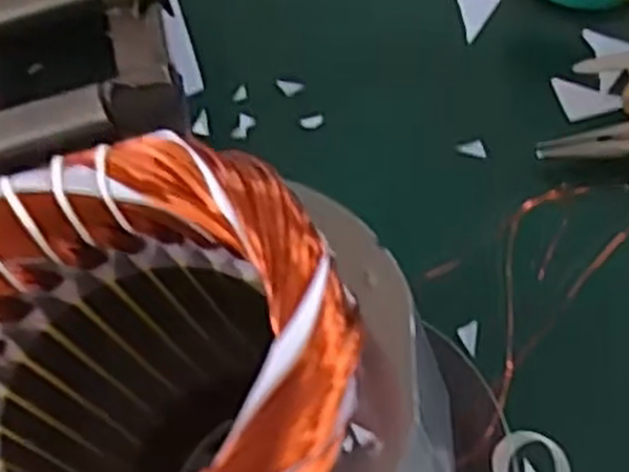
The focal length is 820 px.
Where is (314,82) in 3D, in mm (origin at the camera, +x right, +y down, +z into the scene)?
(4, -85, 487)

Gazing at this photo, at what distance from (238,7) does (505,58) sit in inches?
6.88

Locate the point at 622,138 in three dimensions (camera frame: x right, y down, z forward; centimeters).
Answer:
(14.9, -4.9, 38.3)

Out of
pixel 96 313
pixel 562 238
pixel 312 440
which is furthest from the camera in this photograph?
pixel 562 238

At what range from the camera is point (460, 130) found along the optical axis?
1.418ft

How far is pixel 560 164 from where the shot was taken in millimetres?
390

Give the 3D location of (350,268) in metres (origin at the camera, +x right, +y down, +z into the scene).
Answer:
(0.012, 0.010, 0.244)

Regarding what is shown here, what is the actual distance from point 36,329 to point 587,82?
0.968 feet

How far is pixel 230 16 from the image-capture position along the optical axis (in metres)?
0.539

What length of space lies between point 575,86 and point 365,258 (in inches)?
9.27

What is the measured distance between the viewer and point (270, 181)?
23.0 centimetres

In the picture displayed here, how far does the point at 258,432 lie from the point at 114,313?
98mm

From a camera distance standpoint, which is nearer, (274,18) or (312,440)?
(312,440)

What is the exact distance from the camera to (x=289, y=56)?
1.662 ft

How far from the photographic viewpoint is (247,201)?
230mm

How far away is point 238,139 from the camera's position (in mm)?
473

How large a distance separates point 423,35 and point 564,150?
133 millimetres

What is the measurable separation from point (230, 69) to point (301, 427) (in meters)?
0.342

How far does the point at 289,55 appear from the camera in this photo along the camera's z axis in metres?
0.507

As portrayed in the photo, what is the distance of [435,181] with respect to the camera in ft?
1.371

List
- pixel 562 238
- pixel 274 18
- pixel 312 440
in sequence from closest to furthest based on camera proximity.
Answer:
1. pixel 312 440
2. pixel 562 238
3. pixel 274 18

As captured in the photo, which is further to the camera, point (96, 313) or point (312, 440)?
point (96, 313)
